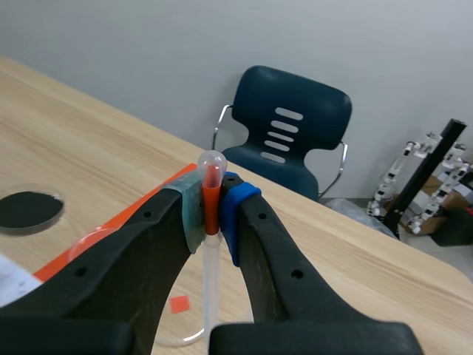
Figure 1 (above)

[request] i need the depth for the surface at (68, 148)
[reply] approx. 0.52 meters
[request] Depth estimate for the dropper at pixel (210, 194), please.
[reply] approx. 0.11 meters
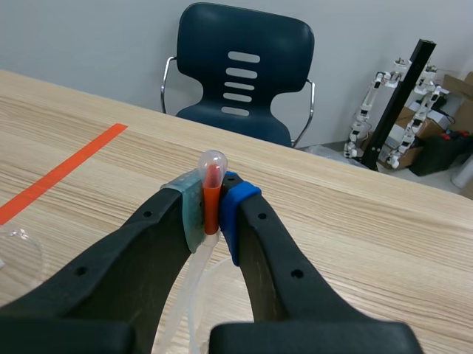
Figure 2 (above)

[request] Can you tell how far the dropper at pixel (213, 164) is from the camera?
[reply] approx. 0.11 meters
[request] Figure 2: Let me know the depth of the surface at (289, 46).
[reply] approx. 0.93 meters
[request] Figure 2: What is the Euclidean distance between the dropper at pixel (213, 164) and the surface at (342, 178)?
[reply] approx. 0.34 meters
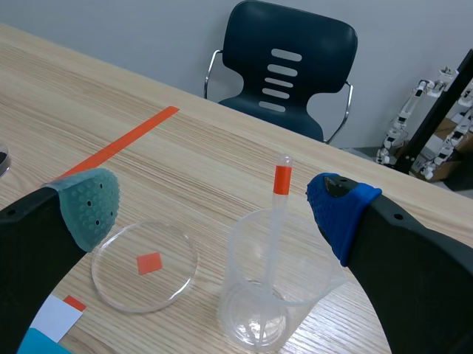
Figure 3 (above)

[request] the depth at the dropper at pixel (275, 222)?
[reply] approx. 0.22 meters
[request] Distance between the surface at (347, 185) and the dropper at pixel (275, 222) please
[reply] approx. 0.12 meters
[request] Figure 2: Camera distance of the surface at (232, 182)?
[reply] approx. 0.11 meters
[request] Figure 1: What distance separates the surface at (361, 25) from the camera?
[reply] approx. 1.16 meters
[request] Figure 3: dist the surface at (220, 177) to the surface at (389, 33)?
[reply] approx. 1.27 meters
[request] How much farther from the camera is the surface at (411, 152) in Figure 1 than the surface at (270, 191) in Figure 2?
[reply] 1.16 meters
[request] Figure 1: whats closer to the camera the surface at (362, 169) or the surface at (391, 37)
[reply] the surface at (391, 37)
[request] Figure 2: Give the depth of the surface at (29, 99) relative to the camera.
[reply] approx. 0.44 meters
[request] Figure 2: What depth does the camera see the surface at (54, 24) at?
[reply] approx. 0.89 meters
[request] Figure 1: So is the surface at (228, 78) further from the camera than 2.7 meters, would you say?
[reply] nope
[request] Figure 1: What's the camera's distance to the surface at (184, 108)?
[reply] approx. 1.25 meters
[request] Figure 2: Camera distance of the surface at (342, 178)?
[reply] approx. 0.41 meters
